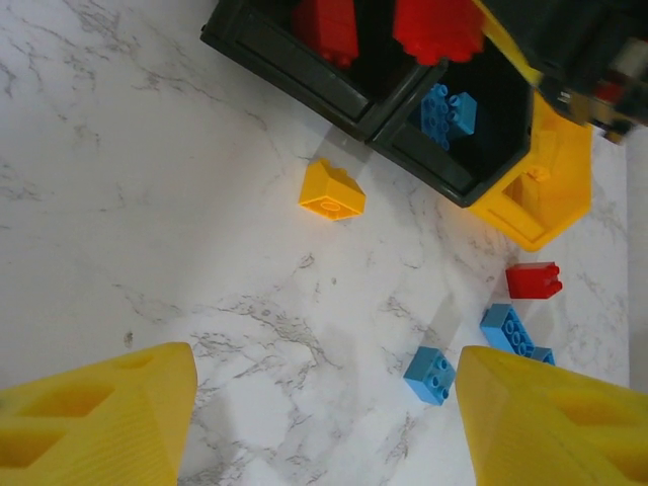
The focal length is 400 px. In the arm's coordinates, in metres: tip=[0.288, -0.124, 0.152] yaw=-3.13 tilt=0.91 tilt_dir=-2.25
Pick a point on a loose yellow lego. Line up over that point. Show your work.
Loose yellow lego: at (331, 192)
Spot straight below the gripper: (155, 325)
Offset right in the picture: about 0.090 m
Offset up in the picture: about 0.079 m
Picture right, in the arm's axes = (cos(yaw), sin(yaw)) = (cos(-3.13), sin(-3.13)) = (-1.000, -0.012)
Picture up, in the arm's axes = (-sin(yaw), cos(yaw)) = (0.012, -1.000)
Move = offset right * picture right + offset up * picture up = 0.090 * (-1.000, -0.012) + 0.079 * (0.012, -1.000) = (-0.089, -0.080) m
Goal = tip + move = (0.288, -0.124) + (-0.089, -0.080) = (0.199, -0.204) m
Distance to move = sqrt((-0.089)^2 + (-0.080)^2) = 0.120 m
Lined up before the move (within 0.02 m)? 0.120 >= 0.02, so no
